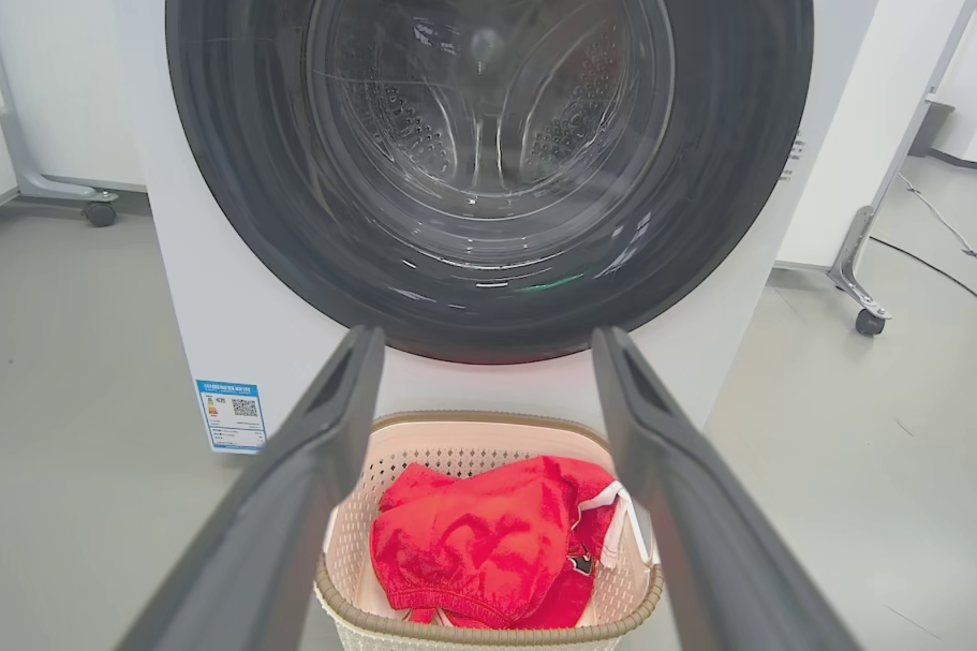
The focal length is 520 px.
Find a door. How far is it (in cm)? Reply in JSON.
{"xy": [487, 93], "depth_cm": 44.7}
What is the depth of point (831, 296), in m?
1.254
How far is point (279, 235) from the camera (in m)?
0.439
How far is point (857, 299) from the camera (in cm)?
112.8
